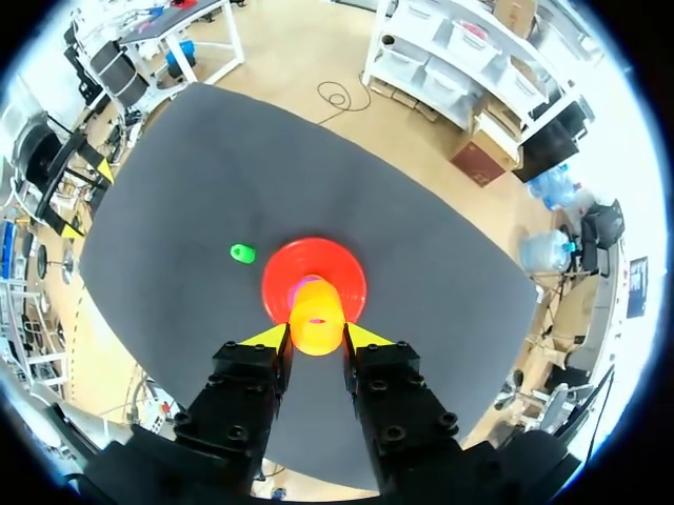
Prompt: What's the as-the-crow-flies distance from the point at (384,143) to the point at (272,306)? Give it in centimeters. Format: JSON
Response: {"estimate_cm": 126.2}

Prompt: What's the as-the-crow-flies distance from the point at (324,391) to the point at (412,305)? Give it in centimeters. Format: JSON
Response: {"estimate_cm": 22.8}

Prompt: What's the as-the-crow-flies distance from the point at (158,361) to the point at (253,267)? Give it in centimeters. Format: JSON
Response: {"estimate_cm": 32.6}

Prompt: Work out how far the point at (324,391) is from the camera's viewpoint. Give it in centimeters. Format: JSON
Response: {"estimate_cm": 34.7}

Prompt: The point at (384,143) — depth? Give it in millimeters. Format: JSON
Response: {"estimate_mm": 1260}

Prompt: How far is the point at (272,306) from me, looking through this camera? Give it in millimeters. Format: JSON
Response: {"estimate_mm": 352}

